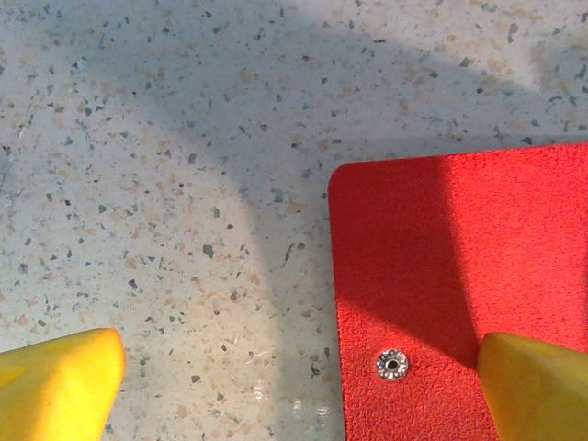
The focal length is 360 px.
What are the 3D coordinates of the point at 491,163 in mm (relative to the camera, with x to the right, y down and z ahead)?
(50, -14, 89)

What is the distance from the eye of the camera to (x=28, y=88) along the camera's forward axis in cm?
12.0

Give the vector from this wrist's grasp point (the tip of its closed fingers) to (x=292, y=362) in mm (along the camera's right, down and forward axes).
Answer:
(-2, 8, 12)

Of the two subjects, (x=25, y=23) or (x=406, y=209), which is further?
(x=25, y=23)

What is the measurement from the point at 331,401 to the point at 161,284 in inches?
2.45

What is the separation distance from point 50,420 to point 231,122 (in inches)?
3.29

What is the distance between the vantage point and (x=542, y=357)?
0.074 m

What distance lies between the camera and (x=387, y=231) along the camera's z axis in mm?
92

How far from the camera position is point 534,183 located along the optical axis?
88 mm

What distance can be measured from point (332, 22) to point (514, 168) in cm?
6.4

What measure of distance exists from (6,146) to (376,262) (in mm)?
128

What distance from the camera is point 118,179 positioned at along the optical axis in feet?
0.375

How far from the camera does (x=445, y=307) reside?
0.092m

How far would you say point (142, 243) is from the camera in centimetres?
11.3

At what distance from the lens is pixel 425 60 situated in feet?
0.323

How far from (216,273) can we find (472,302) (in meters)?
0.072

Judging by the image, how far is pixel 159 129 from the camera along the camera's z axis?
112 millimetres

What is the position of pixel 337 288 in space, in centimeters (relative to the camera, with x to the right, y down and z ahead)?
(1.2, 1.8, 9.5)

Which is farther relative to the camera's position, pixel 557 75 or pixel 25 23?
pixel 25 23

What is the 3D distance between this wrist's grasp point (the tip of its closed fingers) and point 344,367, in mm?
14

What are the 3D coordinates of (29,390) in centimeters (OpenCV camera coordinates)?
(-4.7, 3.0, 6.3)

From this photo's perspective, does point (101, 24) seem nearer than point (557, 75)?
No

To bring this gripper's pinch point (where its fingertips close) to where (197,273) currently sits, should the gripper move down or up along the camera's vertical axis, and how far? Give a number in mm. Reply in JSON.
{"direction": "up", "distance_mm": 18}

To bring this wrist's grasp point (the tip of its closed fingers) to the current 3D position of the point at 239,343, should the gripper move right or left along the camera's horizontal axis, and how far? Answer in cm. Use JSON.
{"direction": "left", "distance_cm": 1.8}

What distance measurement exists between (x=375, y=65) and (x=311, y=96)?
0.065 ft
